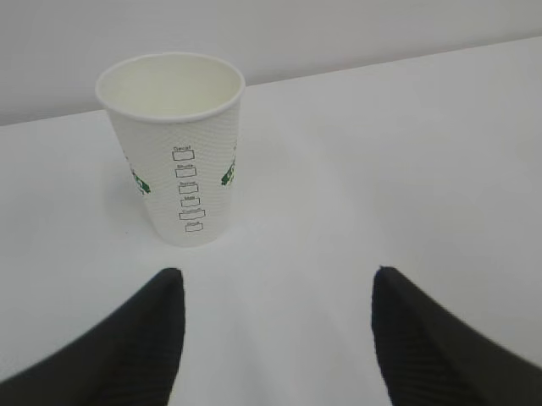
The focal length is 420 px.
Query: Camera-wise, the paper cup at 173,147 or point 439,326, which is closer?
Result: Point 439,326
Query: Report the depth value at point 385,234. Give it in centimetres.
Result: 32.1 centimetres
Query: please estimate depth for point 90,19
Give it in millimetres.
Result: 414 millimetres
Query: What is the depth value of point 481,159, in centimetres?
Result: 39.9 centimetres
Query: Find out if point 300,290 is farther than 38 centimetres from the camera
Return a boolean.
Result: False
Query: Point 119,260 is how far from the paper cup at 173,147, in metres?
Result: 0.109 metres
